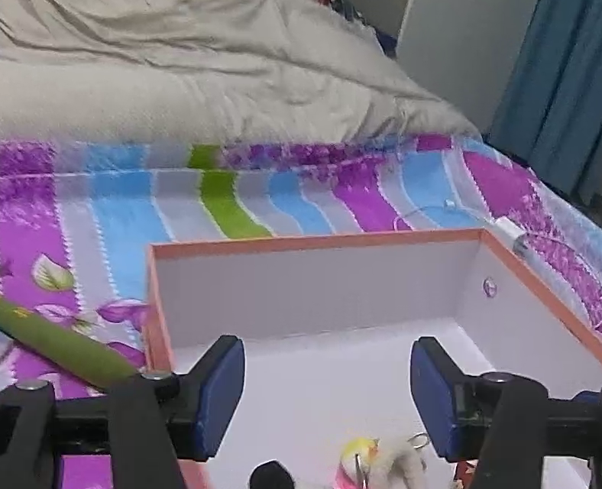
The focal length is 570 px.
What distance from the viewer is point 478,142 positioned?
102.1 centimetres

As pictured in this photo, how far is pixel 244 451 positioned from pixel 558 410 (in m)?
0.37

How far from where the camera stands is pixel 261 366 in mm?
502

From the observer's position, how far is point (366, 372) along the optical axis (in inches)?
20.49

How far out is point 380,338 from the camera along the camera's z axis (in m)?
0.56

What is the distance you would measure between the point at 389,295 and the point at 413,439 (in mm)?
172

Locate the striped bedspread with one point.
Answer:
[85, 202]

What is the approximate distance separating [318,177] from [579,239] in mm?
381

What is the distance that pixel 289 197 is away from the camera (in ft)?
2.44

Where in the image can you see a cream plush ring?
(399, 462)

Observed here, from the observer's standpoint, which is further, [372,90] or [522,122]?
[522,122]

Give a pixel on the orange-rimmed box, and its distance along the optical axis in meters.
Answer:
[314,242], 0.485 meters

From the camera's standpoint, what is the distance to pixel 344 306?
53.9cm

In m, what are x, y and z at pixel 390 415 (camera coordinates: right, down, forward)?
(0.077, 0.150, 0.481)

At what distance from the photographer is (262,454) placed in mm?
424

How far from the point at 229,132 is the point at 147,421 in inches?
27.37

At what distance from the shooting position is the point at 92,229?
1.959ft

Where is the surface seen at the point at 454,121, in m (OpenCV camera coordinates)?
(0.291, -0.232, 1.041)

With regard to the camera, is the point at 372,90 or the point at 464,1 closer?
the point at 372,90

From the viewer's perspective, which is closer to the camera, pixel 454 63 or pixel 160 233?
pixel 160 233
